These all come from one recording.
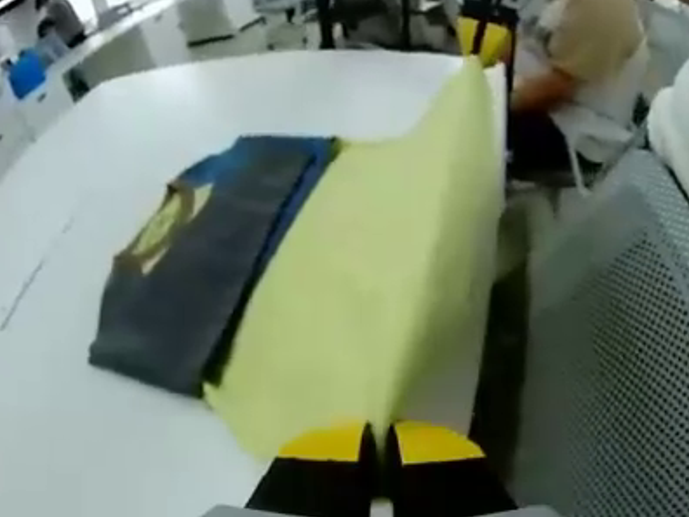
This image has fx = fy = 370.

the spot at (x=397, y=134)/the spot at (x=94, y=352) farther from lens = the spot at (x=397, y=134)
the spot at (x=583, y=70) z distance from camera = 64.0 cm
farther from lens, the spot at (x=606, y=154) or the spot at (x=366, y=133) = the spot at (x=606, y=154)
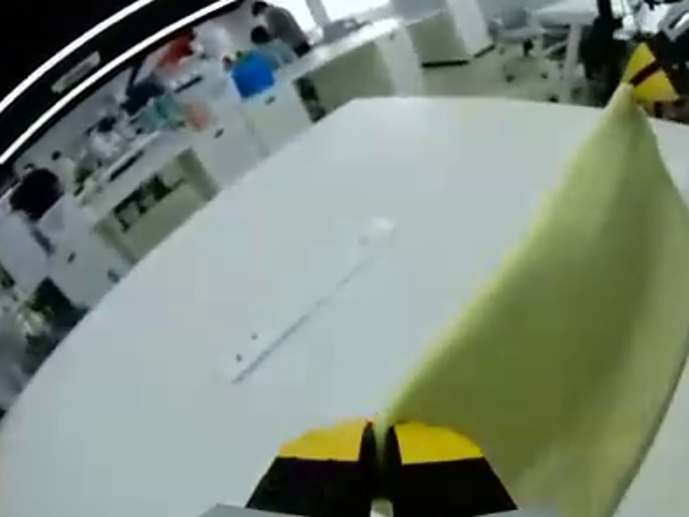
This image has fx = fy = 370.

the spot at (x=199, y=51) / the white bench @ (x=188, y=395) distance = 600.3 cm
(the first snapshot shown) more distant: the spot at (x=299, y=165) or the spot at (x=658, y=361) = the spot at (x=299, y=165)
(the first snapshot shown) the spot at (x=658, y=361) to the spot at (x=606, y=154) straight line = 93.8 cm
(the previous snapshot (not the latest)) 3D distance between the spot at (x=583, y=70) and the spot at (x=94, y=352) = 101.1 cm
